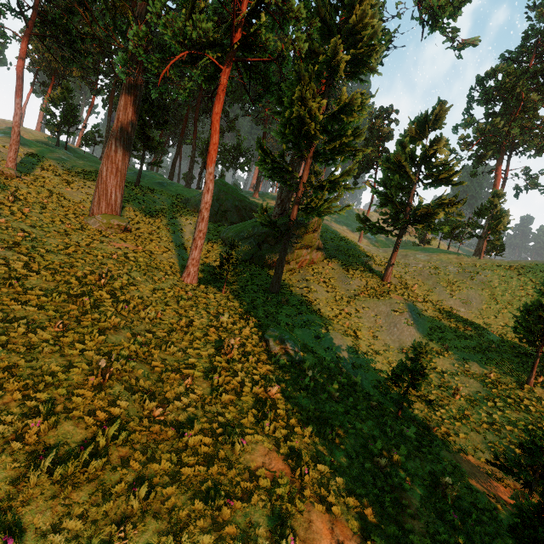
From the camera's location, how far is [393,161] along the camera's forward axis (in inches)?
954

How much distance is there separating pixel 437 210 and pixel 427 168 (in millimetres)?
4576

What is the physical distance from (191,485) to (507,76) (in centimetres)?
5817

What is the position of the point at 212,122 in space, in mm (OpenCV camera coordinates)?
(-3639, -9058, 16516)

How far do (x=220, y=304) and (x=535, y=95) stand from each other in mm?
55024

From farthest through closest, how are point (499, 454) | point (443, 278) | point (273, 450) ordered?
point (443, 278) > point (499, 454) > point (273, 450)

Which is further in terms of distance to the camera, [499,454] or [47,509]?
[499,454]

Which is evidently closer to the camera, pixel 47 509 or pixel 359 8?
pixel 47 509

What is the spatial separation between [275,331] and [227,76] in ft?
50.6

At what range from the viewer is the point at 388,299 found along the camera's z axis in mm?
21234

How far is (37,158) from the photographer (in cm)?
2814

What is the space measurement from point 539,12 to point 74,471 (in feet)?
226

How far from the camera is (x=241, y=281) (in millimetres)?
20484

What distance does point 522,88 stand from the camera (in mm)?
41438

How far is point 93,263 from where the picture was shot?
548 inches

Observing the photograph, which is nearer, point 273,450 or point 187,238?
point 273,450

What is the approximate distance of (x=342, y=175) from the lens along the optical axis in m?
18.2

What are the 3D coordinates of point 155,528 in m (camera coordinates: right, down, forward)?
(-2.26, 4.99, 5.30)

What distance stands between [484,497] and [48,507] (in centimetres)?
1268

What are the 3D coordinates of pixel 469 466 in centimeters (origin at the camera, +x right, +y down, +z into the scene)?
(790, 776, 1087)

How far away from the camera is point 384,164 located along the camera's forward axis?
2414cm

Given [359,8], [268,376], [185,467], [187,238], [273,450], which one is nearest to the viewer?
[185,467]

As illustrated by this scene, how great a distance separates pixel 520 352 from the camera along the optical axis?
15.0 meters
